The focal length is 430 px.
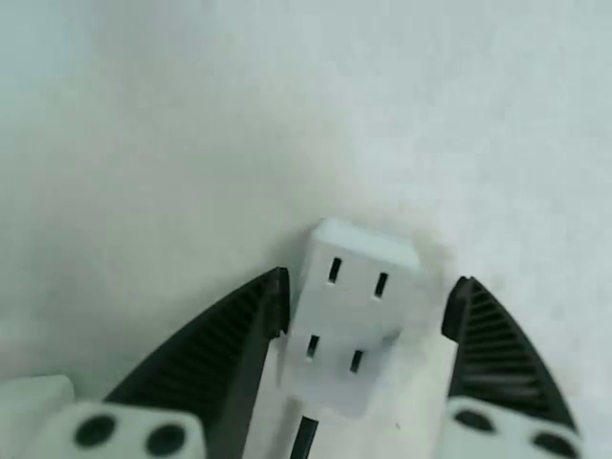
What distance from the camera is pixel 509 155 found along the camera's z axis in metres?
0.129

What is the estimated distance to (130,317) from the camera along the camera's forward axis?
0.483 feet

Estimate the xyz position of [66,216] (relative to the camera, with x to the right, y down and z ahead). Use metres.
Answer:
(-0.084, -0.005, 0.147)

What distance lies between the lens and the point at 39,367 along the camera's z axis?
0.152 m

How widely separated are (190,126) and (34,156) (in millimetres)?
56

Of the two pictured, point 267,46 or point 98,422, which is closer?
point 98,422

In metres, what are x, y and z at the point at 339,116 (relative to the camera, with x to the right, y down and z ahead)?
(0.008, -0.035, 0.134)

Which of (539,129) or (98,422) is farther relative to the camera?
(539,129)

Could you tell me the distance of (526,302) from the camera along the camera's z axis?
0.431 ft

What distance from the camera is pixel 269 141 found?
13.7 centimetres

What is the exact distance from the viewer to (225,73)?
137mm

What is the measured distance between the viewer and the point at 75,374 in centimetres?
15.1

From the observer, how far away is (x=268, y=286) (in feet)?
0.393

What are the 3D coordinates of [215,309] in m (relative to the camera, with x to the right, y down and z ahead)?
(-0.025, 0.020, 0.109)

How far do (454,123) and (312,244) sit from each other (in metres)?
0.056

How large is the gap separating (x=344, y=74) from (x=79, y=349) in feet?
0.422

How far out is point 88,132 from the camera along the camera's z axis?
143 mm

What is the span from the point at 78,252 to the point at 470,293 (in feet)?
0.414

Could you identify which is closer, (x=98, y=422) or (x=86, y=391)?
(x=98, y=422)

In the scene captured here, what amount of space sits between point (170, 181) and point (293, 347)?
67 millimetres

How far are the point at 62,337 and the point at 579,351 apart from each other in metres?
0.169
